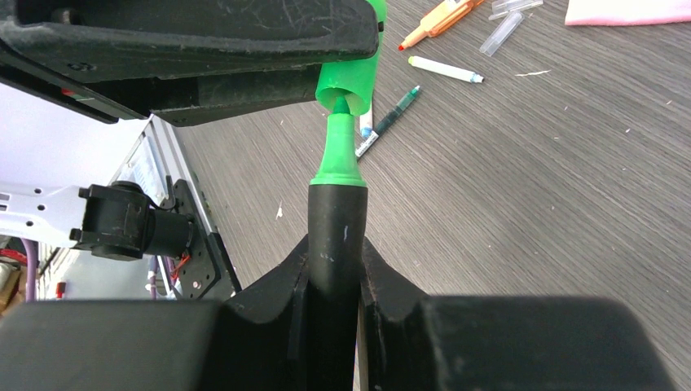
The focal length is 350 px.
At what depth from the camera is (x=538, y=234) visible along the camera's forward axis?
259mm

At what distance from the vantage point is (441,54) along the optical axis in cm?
34.2

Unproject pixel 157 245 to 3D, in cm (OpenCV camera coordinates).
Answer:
(-24.1, 6.0, 46.0)

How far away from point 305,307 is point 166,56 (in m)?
0.072

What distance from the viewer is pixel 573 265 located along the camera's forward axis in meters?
0.242

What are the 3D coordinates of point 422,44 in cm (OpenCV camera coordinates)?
(8.3, -15.9, 35.7)

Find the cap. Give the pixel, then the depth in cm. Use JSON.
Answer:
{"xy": [352, 76], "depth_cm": 10.0}

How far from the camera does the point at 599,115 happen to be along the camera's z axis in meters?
0.253

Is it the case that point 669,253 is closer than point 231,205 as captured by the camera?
Yes

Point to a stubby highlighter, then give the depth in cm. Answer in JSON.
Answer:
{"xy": [336, 216], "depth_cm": 9.3}

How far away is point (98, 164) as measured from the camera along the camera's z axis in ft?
2.261

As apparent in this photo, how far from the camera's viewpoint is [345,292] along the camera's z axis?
9.6cm

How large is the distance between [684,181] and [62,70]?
1.027 ft

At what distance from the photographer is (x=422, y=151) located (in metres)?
0.331

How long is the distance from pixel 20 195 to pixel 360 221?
40.9 cm

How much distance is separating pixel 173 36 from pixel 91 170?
758 mm

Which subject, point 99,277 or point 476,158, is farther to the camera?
point 99,277

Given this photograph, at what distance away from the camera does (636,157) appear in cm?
23.5

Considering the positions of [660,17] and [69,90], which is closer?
[69,90]
